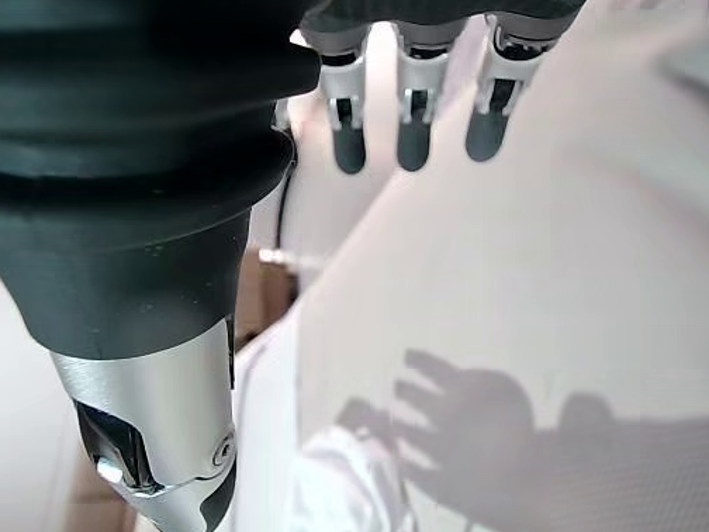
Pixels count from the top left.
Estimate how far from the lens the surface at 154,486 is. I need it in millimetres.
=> 86 mm
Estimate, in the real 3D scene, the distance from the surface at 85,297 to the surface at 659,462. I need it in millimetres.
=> 304 mm
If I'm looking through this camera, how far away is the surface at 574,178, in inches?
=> 14.3 in
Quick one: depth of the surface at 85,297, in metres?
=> 0.063 m
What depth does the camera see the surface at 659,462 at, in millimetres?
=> 252 mm
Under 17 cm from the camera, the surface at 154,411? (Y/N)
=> Y
